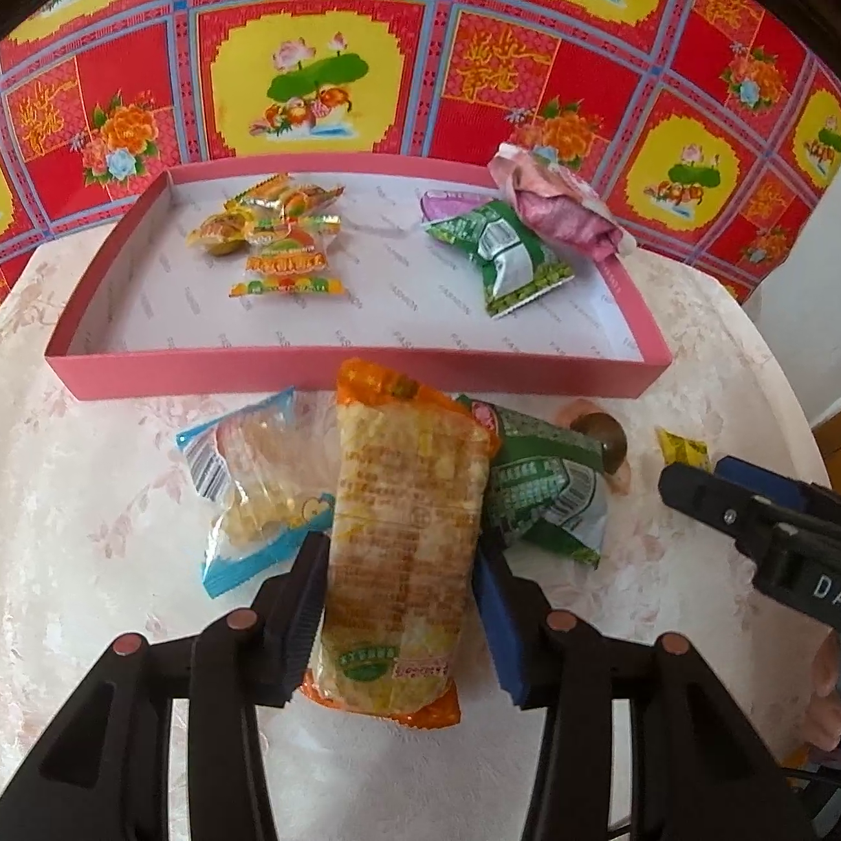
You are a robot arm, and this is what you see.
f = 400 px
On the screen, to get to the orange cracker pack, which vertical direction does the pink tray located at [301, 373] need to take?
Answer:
down
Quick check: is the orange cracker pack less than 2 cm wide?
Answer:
no
